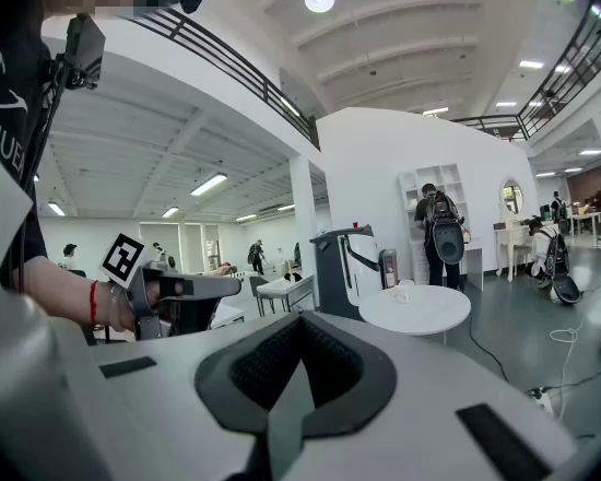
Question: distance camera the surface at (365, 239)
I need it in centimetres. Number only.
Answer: 169.3

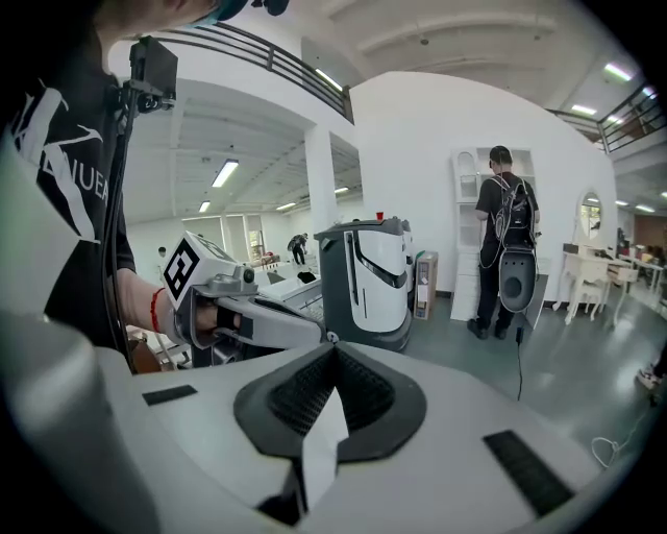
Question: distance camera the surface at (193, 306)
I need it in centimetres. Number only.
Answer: 11.8

